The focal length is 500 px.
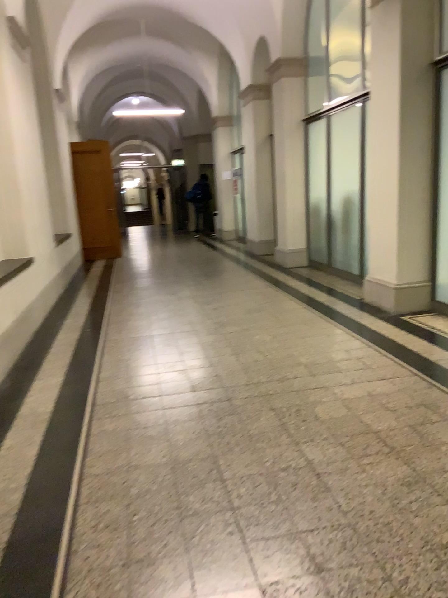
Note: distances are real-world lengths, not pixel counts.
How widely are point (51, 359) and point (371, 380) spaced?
7.80ft

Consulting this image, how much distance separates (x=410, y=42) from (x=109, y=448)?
4032 millimetres

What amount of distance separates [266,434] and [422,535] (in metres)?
0.92

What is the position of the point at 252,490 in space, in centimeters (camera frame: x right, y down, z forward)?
(12, 82, 205)

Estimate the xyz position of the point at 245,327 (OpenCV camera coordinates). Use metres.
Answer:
(0.20, 0.31, 4.45)

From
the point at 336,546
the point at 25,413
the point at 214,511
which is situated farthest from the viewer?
the point at 25,413

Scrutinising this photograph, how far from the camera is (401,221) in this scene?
178 inches

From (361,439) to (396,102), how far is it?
317 cm

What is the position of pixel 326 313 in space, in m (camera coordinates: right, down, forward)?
(0.99, 0.20, 4.72)

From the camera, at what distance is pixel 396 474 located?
210cm

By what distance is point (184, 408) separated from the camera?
9.39 feet

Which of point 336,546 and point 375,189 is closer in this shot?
point 336,546

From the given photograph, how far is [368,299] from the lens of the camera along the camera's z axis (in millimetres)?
4984

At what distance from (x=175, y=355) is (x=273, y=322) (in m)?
1.13

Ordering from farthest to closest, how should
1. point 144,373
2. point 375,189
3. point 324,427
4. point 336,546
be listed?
point 375,189, point 144,373, point 324,427, point 336,546

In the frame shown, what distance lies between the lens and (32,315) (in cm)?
441

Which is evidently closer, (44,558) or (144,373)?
(44,558)

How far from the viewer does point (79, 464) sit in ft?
7.60

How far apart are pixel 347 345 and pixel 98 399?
189 centimetres

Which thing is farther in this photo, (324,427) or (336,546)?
(324,427)

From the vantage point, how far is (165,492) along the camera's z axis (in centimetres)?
206

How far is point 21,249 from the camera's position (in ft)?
15.8

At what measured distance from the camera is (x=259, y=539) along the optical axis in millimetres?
1752
